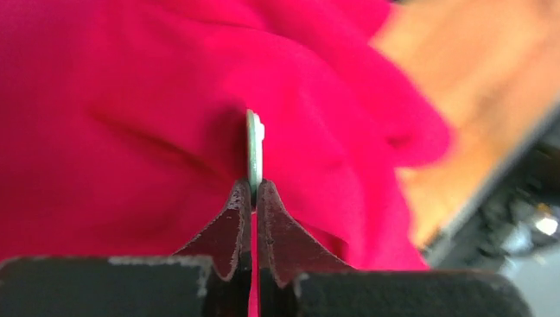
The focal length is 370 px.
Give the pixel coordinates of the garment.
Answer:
[59, 90]

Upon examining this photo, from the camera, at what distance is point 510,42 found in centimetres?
35.5

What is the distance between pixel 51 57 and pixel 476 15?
0.323 meters

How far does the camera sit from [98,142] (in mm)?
152

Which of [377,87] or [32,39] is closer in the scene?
[32,39]

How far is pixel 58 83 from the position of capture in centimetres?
14.1

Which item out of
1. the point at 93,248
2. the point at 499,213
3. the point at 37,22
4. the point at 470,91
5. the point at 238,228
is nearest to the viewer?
the point at 238,228

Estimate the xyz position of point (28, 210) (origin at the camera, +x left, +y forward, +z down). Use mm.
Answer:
(102, 145, 21)

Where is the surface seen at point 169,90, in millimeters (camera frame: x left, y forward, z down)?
(47, 156, -29)

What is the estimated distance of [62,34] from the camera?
0.138 metres

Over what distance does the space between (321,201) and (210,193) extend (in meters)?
0.052

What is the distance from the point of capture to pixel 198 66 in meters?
0.158

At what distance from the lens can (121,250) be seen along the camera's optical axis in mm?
164

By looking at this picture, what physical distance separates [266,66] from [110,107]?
70mm

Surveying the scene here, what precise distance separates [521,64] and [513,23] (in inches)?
1.66

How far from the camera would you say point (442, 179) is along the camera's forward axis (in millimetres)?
328

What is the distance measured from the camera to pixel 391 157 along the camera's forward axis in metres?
0.219

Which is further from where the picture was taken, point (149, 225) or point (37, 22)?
point (149, 225)
